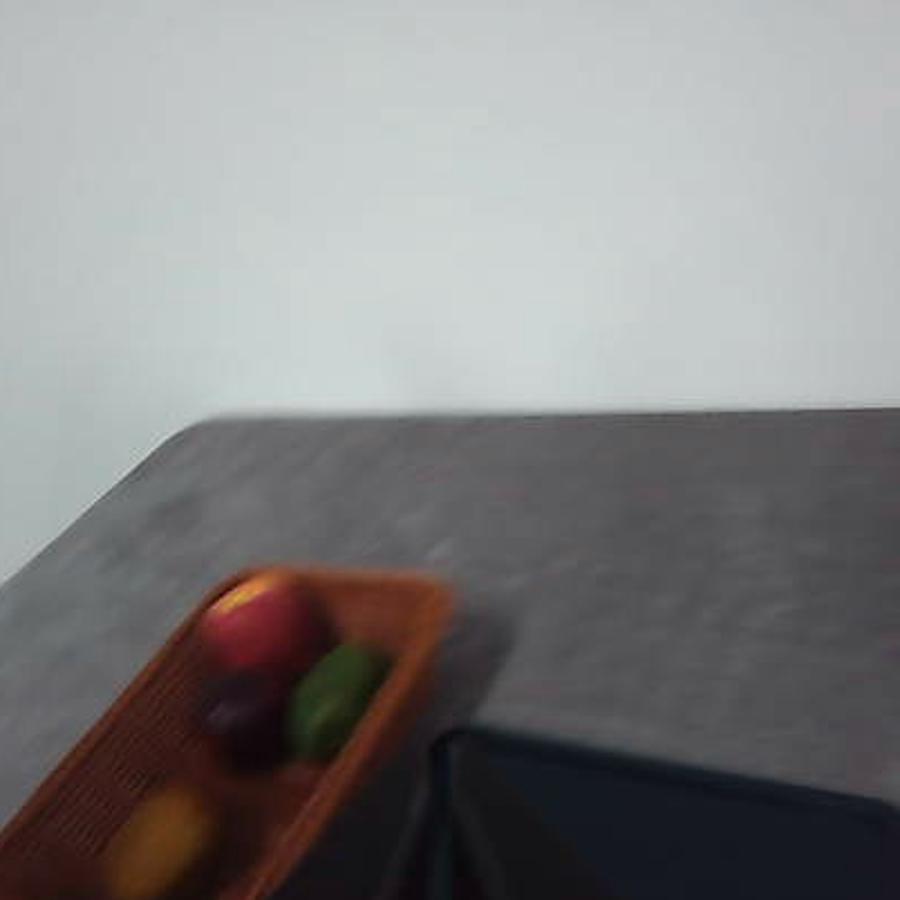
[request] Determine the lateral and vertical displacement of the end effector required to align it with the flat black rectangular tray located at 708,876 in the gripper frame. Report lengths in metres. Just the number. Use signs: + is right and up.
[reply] +0.132, -0.259
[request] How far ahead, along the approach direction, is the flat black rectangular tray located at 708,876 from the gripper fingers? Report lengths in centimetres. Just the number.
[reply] 29.1
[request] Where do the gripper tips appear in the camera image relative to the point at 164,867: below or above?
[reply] above
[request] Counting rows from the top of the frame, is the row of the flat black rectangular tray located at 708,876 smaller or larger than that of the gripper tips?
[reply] larger
